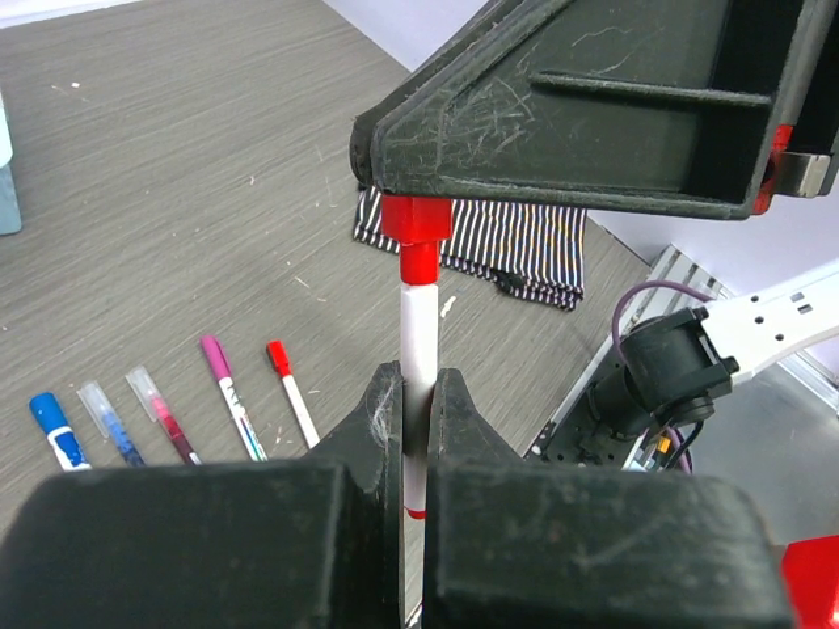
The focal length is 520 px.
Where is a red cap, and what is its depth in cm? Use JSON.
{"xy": [275, 347], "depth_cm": 43.8}
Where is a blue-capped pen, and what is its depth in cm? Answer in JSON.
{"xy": [92, 393], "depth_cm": 37.8}
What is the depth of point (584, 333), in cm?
57.9
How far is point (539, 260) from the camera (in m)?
0.60
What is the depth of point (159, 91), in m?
0.57
